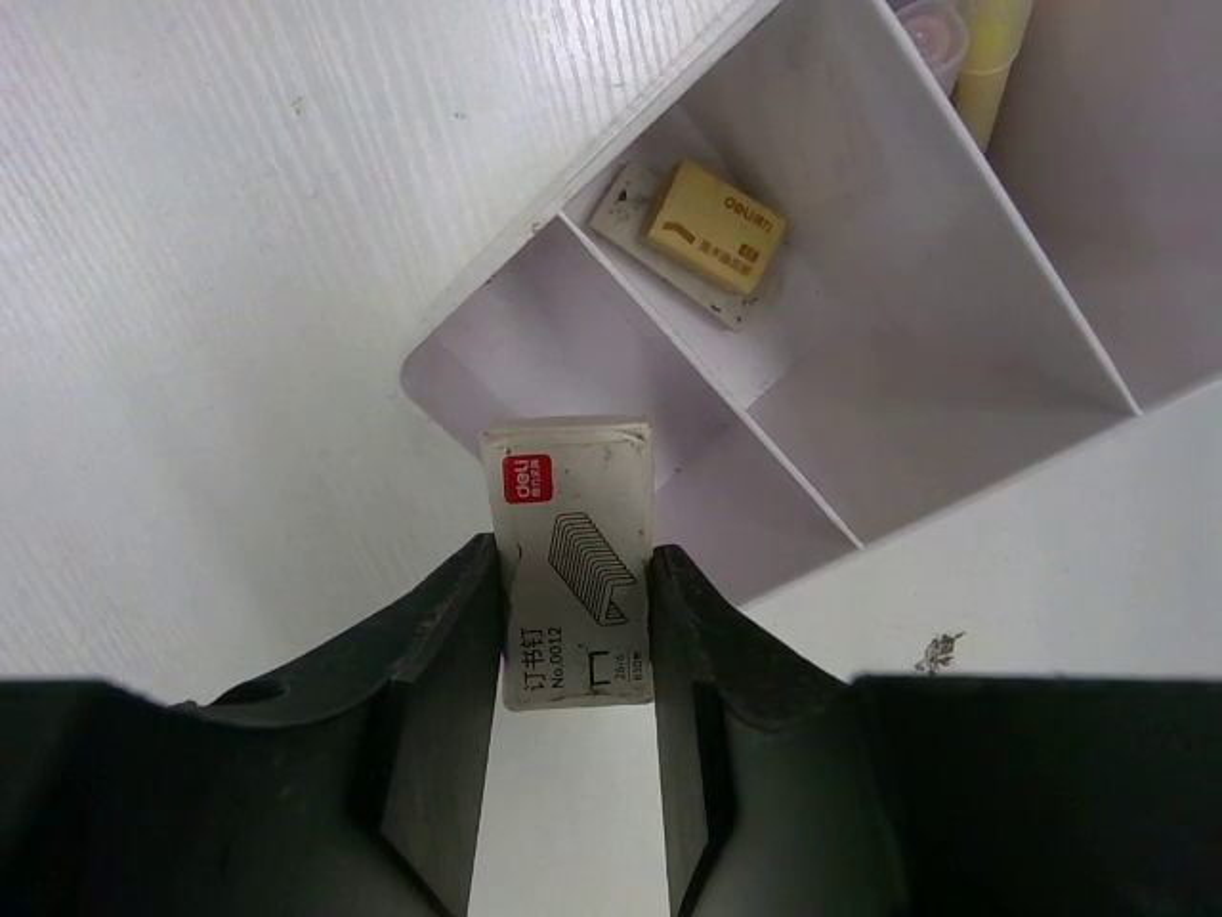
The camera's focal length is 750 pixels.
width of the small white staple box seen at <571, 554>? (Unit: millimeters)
27 millimeters.
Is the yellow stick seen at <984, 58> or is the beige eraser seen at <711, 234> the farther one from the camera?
The beige eraser.
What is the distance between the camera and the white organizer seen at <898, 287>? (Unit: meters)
0.167 meters.
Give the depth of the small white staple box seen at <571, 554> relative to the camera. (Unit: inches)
5.3 inches.
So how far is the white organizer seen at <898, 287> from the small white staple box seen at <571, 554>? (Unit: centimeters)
9.7 centimeters.
